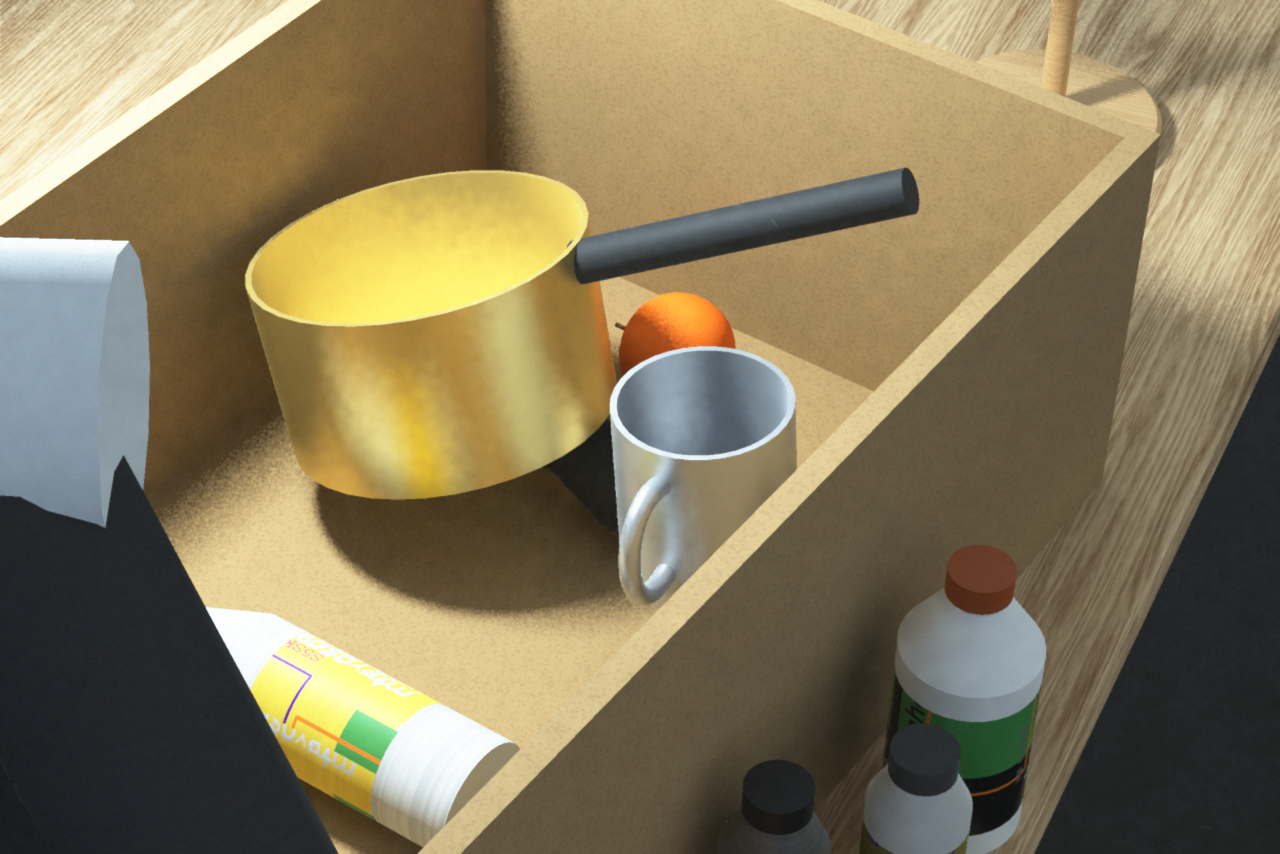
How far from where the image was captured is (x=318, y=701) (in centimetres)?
137.6

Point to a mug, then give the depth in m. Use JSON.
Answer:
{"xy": [687, 490], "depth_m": 1.373}

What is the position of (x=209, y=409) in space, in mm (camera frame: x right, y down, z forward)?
(-221, -9, 1576)

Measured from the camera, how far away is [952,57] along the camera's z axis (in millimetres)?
1490

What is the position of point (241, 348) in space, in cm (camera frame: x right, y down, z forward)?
(-20.5, -4.0, 157.9)

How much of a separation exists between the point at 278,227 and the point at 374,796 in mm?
339

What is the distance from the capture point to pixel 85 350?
2.437 ft

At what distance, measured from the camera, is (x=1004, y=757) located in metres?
1.357

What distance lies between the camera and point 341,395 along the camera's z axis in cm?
144.8

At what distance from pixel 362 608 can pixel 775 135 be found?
1.059 feet

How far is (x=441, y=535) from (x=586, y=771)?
389mm

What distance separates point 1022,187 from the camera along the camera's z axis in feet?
4.912

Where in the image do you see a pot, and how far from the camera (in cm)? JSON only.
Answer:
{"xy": [492, 352], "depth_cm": 143.5}

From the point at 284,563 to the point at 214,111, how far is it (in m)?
0.227

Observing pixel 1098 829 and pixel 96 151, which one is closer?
pixel 96 151

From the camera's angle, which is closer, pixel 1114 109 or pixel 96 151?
pixel 96 151

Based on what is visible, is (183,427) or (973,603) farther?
(183,427)

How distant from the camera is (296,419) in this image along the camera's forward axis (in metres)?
1.485

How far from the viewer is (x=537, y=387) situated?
1456 mm
